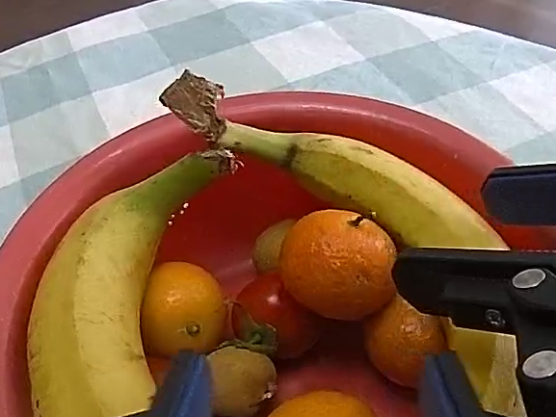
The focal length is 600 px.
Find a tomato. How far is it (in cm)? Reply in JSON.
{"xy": [265, 305], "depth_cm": 19.9}
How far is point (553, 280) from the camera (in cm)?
11.3
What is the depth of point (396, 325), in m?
0.19
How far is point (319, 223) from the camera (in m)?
0.19
